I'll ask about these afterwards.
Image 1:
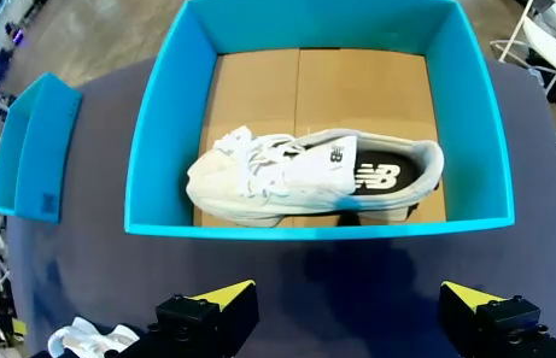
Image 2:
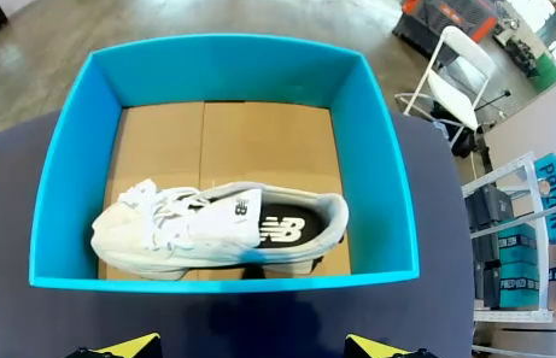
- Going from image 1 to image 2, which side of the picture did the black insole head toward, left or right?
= left
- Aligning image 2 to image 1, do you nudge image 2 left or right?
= right
